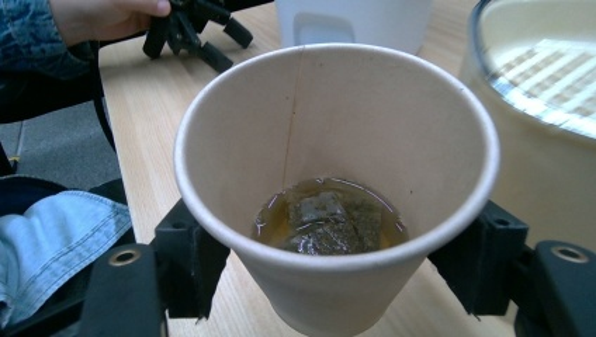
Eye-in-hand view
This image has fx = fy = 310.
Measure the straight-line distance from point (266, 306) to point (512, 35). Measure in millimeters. About 210 millimeters apart.
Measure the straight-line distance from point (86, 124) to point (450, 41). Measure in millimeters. About 1760 millimeters apart.
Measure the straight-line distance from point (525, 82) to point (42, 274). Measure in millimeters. About 405 millimeters apart.
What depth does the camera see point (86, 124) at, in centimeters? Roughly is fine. 159 centimeters from the camera.
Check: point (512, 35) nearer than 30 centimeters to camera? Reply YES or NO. YES
